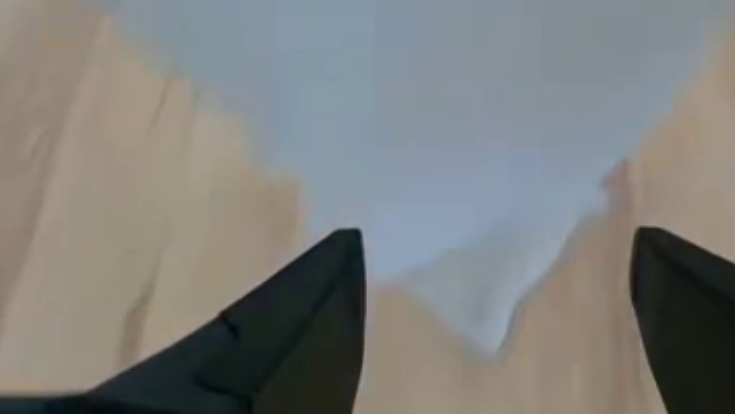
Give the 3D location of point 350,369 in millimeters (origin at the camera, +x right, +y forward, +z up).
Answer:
(-2, 94, -22)

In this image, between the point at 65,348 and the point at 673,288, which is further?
the point at 65,348

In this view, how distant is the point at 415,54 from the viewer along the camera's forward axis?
0.897 ft

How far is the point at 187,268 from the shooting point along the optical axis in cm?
23.7

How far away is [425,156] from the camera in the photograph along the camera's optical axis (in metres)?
0.255

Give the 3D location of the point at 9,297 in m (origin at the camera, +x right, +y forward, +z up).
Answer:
(-0.115, 0.232, -0.028)

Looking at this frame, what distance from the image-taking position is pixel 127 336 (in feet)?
0.746

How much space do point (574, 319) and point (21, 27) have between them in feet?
0.785

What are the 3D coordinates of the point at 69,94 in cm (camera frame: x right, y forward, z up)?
(-11.2, 26.3, 4.3)

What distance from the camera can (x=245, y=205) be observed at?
24.6 centimetres

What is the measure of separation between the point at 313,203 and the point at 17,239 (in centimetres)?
9.9

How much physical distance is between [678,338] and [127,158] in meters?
0.212

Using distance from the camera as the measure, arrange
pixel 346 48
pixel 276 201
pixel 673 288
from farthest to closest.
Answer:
pixel 346 48
pixel 276 201
pixel 673 288

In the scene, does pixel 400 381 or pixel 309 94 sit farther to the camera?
pixel 309 94

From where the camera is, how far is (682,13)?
0.286 meters

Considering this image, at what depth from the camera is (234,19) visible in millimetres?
278

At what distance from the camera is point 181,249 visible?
0.783 ft

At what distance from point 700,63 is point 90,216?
251 millimetres

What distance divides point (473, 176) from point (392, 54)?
6.3cm

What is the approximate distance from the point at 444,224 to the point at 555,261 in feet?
0.139

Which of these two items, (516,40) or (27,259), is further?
(516,40)

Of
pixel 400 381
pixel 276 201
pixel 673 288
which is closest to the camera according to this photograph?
pixel 673 288

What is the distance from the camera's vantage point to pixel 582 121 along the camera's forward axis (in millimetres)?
262
